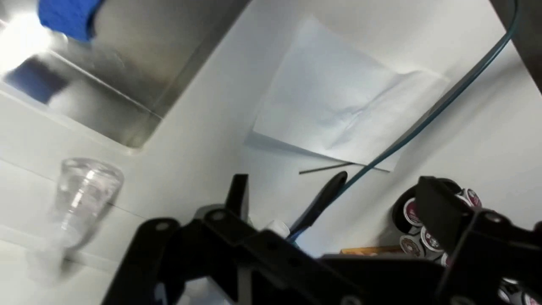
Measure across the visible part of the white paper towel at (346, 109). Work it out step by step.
Real size ≈ 16.5 cm
Opposite edges: (325, 155), (370, 57)
Size in pixels = sqrt((370 - 325)^2 + (155 - 57)^2) = 108 px
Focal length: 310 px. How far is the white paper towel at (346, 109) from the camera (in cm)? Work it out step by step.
Depth = focal length * real size / size in pixels = 310 * 16.5 / 108 = 47.4 cm
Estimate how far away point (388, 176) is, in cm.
57.5
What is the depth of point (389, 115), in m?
0.498
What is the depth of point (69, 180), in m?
0.465
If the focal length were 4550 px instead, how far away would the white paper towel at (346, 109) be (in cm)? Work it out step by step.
Depth = focal length * real size / size in pixels = 4550 * 16.5 / 108 = 695.1 cm
